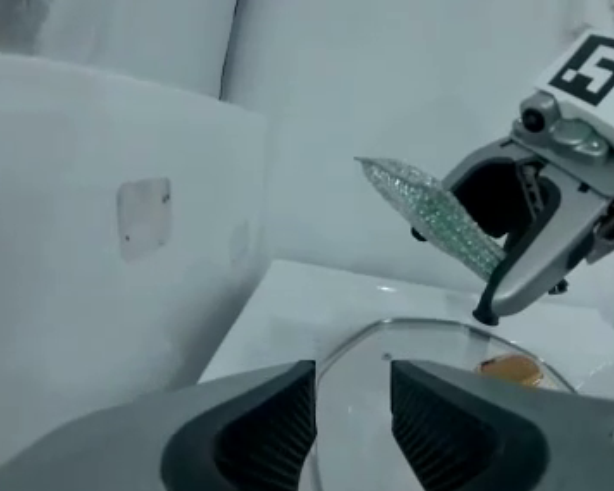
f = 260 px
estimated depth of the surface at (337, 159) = 40 cm
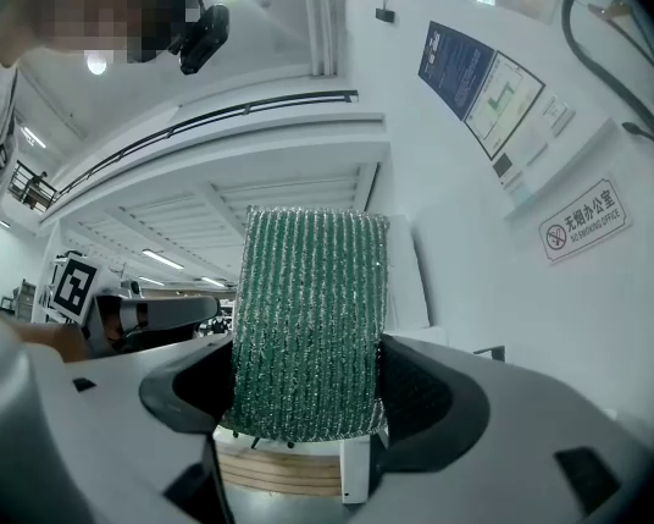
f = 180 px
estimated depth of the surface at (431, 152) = 84 cm
